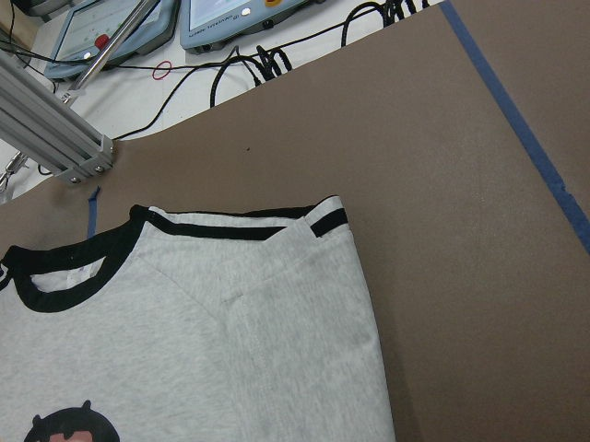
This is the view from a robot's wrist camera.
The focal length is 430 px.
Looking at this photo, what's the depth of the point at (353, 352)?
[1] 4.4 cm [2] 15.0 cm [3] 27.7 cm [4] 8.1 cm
3
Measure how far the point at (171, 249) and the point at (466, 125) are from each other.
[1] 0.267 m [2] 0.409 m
1
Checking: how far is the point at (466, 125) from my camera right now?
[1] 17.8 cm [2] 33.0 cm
2
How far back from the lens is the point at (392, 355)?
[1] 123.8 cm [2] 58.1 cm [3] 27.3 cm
3
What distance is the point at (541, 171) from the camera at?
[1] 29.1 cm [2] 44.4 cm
1
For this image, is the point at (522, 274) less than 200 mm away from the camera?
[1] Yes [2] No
2
